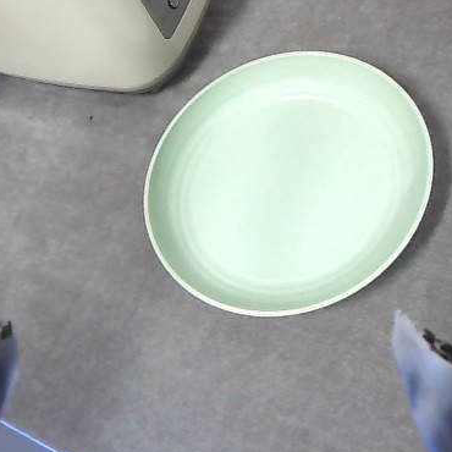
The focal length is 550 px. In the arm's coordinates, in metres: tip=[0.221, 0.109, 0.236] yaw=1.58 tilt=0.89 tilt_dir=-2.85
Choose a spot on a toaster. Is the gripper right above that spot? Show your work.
Toaster: at (83, 12)
Spot straight below the gripper: (330, 441)
Error right in the image ≈ -0.128 m
Error up in the image ≈ 0.265 m
Image right, in the arm's axes = (cos(yaw), sin(yaw)) = (cos(1.58), sin(1.58)) = (-0.009, 1.000)
Image up, in the arm's axes = (-sin(yaw), cos(yaw)) = (-1.000, -0.009)
Move = error right × image right + error up × image up = -0.128 × (-0.009, 1.000) + 0.265 × (-1.000, -0.009) = (-0.264, -0.130) m
New position = tip + move = (0.221, 0.109) + (-0.264, -0.130) = (-0.043, -0.021) m
Distance to move = √((-0.264)² + (-0.130)²) = 0.294 m
Lined up (within 0.02 m)? 0.294 ≥ 0.02, so no
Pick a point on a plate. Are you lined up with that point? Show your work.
Plate: at (287, 188)
Spot straight below the gripper: (330, 441)
Error right in the image ≈ -0.011 m
Error up in the image ≈ 0.165 m
Image right, in the arm's axes = (cos(yaw), sin(yaw)) = (cos(1.58), sin(1.58)) = (-0.009, 1.000)
Image up, in the arm's axes = (-sin(yaw), cos(yaw)) = (-1.000, -0.009)
Move = error right × image right + error up × image up = -0.011 × (-0.009, 1.000) + 0.165 × (-1.000, -0.009) = (-0.165, -0.012) m
New position = tip + move = (0.221, 0.109) + (-0.165, -0.012) = (0.056, 0.097) m
Distance to move = √((-0.165)² + (-0.012)²) = 0.165 m
Lined up (within 0.02 m)? 0.165 ≥ 0.02, so no
